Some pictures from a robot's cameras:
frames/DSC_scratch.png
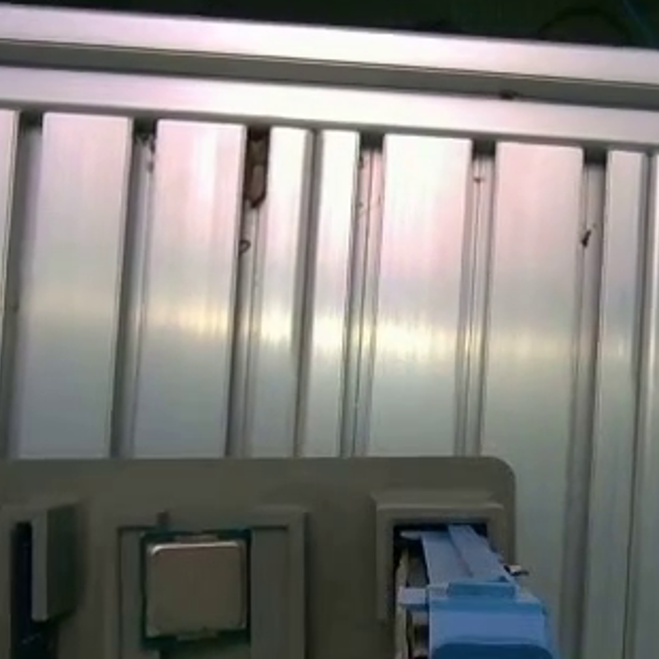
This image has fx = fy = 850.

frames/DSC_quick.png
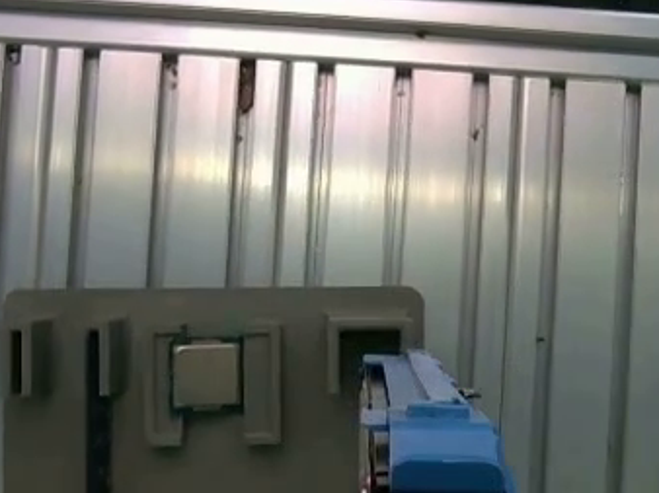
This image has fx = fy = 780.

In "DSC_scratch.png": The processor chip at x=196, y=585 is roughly 32 millimetres across.
